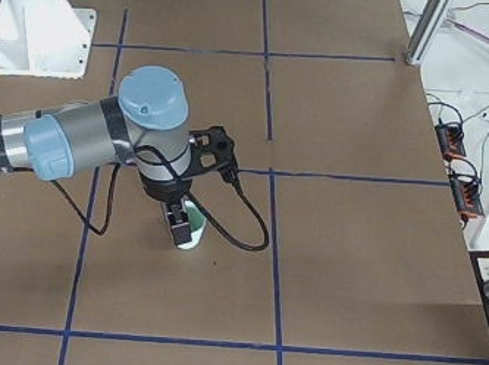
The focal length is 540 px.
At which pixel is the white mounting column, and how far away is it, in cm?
(34, 30), 135.9 cm
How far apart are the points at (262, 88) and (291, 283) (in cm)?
54.0
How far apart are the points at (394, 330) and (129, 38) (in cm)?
98.5
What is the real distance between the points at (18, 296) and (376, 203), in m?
0.783
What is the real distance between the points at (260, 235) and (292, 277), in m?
0.113
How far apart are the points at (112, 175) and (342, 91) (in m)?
0.635
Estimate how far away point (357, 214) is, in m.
1.172
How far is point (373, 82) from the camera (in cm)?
140.3
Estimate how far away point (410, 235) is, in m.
1.146
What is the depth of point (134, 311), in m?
1.049
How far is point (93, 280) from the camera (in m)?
1.085
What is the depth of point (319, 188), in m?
1.214
